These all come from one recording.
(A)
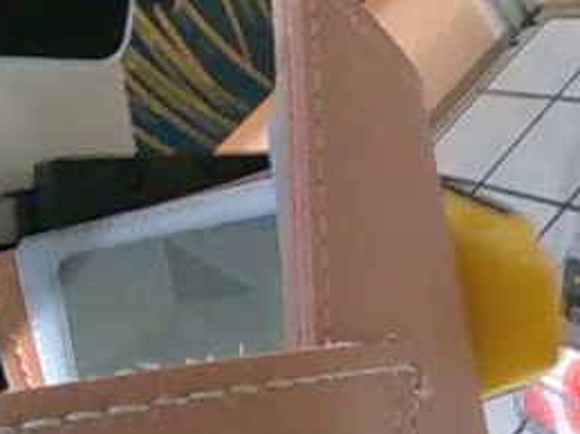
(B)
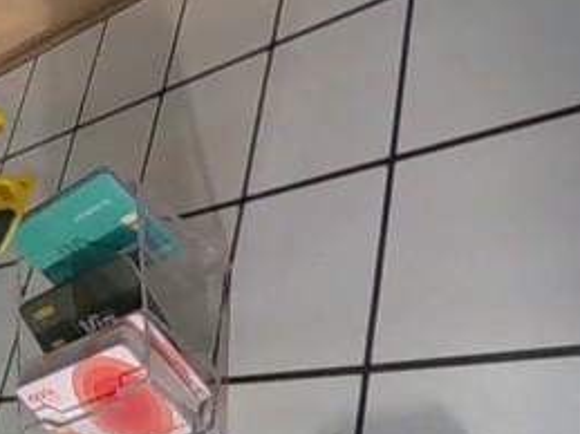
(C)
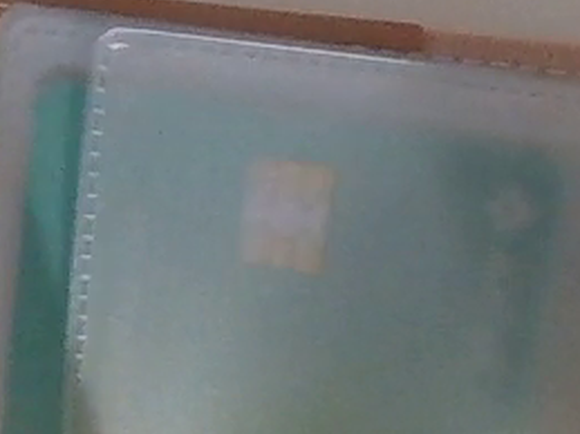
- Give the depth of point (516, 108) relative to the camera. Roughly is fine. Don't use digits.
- Three inches.
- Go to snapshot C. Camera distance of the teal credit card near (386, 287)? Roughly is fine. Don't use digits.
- Three inches.
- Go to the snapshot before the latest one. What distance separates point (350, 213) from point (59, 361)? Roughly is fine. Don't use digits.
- Six inches.
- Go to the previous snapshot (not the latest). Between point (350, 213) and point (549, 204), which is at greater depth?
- Point (350, 213).
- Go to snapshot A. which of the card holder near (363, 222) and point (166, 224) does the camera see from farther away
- Point (166, 224).
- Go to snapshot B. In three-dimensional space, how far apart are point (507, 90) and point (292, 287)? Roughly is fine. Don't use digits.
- Five inches.
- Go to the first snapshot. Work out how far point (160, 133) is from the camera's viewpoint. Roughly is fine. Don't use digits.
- Thirty-one inches.
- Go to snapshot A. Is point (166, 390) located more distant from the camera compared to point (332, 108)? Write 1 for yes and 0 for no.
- 0
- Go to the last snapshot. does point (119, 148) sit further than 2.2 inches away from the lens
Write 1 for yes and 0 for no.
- 1
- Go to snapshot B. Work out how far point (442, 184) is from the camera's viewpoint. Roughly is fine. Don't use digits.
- Fifteen inches.
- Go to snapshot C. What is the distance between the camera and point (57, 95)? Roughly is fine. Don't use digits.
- Four inches.
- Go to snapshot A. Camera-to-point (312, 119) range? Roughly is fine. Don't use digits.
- Three inches.
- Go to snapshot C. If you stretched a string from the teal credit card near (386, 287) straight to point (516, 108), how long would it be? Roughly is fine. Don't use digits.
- One inch.
